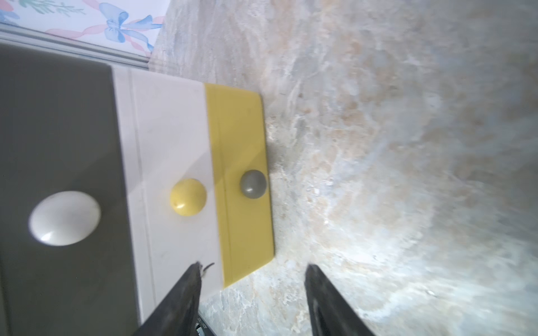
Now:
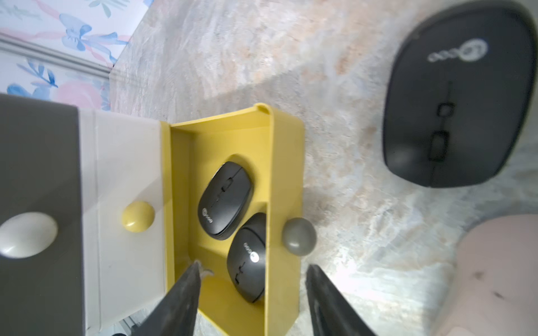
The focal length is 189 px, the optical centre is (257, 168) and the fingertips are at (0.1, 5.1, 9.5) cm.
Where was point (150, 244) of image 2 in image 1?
[203, 230]
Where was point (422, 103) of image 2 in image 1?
out of view
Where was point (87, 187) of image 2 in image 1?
[130, 162]
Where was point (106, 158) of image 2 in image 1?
[148, 126]
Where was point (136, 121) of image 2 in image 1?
[177, 82]
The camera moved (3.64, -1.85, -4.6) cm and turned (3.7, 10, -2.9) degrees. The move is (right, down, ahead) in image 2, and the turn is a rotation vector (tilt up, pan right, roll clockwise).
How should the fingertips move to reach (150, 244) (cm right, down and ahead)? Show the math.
In image 1: (203, 230)
Lens distortion: small
Corrected for the turn = (203, 230) rotated by (-3.7, -10, 2.9) degrees = (159, 245)
Shift in x = 159 - 150 = 9 px, too small to triangulate
Depth ≈ 20.5 cm
Right of the camera ≈ -11.6 cm
Down from the camera ≈ 7.8 cm
From the fingertips = (right, down, depth) - fingertips = (-11.6, 7.8, 20.5) - (0.1, 5.1, 9.5) = (-11.7, 2.7, 11.0) cm
Between the fingers? no
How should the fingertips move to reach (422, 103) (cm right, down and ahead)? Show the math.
In image 1: out of view, so can't triangulate
Depth ≈ 11.4 cm
Right of the camera ≈ 10.1 cm
Down from the camera ≈ -3.6 cm
From the fingertips = (right, down, depth) - fingertips = (10.1, -3.6, 11.4) - (0.1, 5.1, 9.5) = (10.0, -8.7, 1.9) cm
Between the fingers? no
